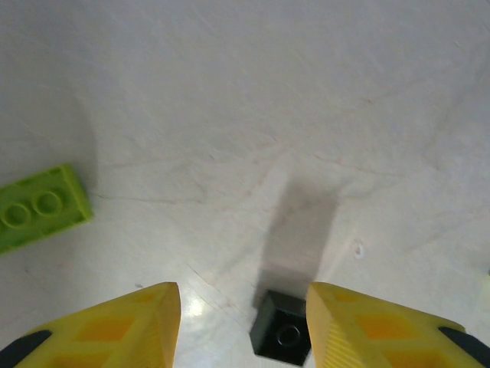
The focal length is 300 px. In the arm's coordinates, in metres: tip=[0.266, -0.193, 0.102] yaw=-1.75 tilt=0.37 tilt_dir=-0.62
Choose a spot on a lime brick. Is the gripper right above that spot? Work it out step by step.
Lime brick: at (38, 208)
Where the gripper would land: (218, 227)
Error right in the picture ~ -0.091 m
Error up in the picture ~ 0.017 m
Picture right, in the arm's axes = (cos(yaw), sin(yaw)) = (cos(-1.75), sin(-1.75)) = (-0.178, -0.984)
Picture up, in the arm's axes = (-sin(yaw), cos(yaw)) = (0.984, -0.178)
Move = error right * picture right + error up * picture up = -0.091 * (-0.178, -0.984) + 0.017 * (0.984, -0.178) = (0.033, 0.087) m
New position = tip + move = (0.266, -0.193) + (0.033, 0.087) = (0.299, -0.106) m
Length of the move = sqrt(0.033**2 + 0.087**2) = 0.093 m
Lined up (within 0.02 m)? 0.093 >= 0.02, so no
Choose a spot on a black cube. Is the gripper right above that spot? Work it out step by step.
Black cube: at (281, 334)
Where the gripper would land: (218, 227)
Error right in the picture ~ 0.033 m
Error up in the picture ~ -0.058 m
Picture right, in the arm's axes = (cos(yaw), sin(yaw)) = (cos(-1.75), sin(-1.75)) = (-0.178, -0.984)
Picture up, in the arm's axes = (-sin(yaw), cos(yaw)) = (0.984, -0.178)
Move = error right * picture right + error up * picture up = 0.033 * (-0.178, -0.984) + (-0.058) * (0.984, -0.178) = (-0.063, -0.022) m
New position = tip + move = (0.266, -0.193) + (-0.063, -0.022) = (0.203, -0.215) m
Length of the move = sqrt((-0.063)**2 + (-0.022)**2) = 0.067 m
Lined up (within 0.02 m)? 0.067 >= 0.02, so no
